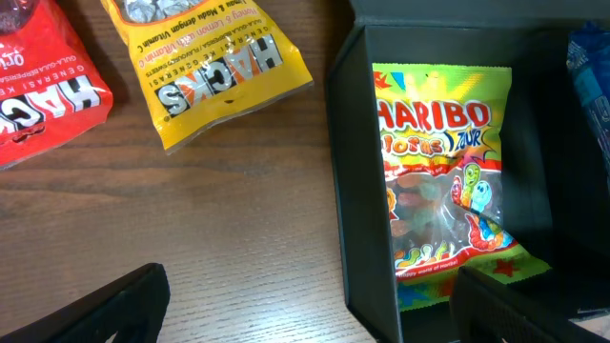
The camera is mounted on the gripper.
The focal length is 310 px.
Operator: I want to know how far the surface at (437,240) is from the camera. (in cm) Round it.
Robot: 21
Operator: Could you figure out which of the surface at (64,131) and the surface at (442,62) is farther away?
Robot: surface at (442,62)
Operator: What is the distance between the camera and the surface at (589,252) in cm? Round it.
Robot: 24
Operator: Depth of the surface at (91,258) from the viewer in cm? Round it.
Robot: 21
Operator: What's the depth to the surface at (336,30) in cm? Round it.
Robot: 25
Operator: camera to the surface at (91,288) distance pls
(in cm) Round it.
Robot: 21
